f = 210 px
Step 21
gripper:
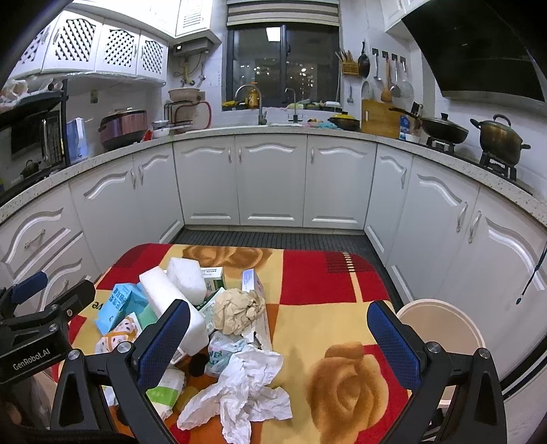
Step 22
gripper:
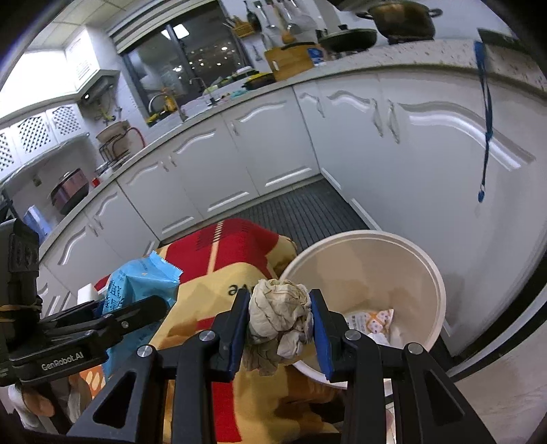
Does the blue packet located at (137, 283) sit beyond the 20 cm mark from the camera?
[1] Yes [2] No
2
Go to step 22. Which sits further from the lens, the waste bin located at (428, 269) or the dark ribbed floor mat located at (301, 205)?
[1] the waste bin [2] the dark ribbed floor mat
2
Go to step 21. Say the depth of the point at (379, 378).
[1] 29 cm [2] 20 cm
2
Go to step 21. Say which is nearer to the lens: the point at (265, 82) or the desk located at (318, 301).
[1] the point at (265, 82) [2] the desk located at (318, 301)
2
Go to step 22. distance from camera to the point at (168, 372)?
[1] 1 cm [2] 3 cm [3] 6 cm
3
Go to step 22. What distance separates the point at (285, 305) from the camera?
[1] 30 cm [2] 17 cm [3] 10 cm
3
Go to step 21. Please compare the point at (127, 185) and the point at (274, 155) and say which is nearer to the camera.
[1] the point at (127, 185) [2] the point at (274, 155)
1
